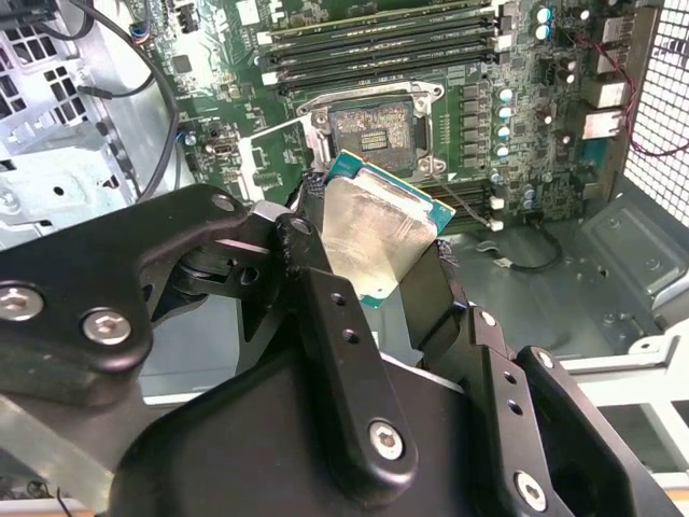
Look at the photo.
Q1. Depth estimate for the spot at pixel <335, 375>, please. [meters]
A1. 0.070m

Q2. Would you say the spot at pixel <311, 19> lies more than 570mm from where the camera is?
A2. no

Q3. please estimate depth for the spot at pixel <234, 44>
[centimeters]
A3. 27.8cm

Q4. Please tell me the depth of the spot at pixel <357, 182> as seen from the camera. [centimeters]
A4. 13.6cm

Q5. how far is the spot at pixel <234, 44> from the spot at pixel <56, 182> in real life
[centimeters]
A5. 13.9cm

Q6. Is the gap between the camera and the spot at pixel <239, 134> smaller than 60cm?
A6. yes

